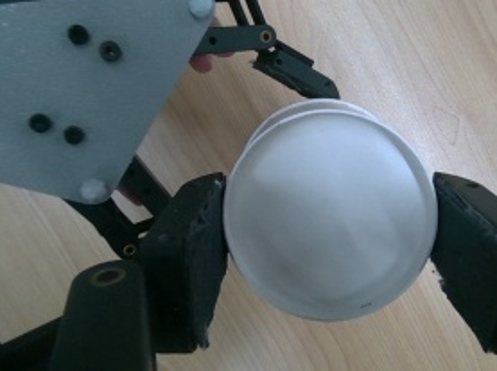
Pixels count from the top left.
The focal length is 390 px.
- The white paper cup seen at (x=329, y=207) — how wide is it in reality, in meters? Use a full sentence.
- Side to side, the width of the white paper cup seen at (x=329, y=207) is about 0.05 m.
